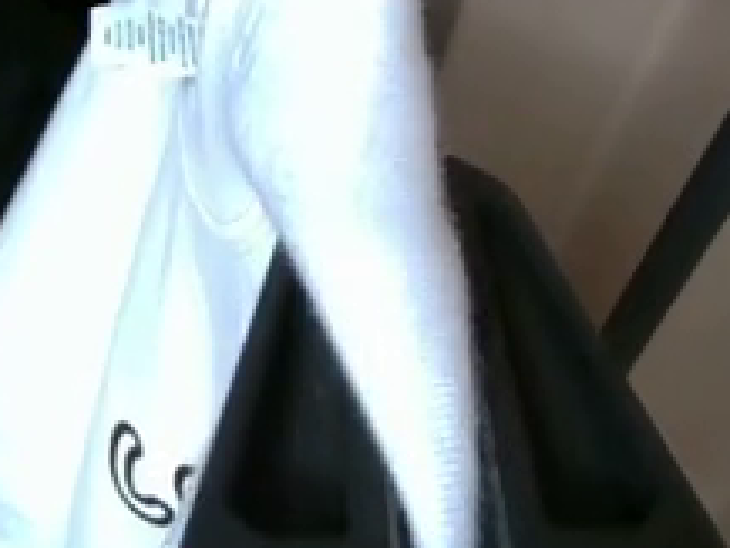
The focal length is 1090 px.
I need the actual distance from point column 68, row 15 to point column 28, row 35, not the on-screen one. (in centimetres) 2.9
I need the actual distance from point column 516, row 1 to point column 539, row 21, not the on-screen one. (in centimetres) 1.9
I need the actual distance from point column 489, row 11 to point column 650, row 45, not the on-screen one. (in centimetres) 10.4
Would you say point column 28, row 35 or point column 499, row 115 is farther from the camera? point column 499, row 115
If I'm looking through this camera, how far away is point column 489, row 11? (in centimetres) 66.3
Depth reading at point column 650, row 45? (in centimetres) 61.3
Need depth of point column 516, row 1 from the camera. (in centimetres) 64.8
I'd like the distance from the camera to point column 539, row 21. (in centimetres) 64.6
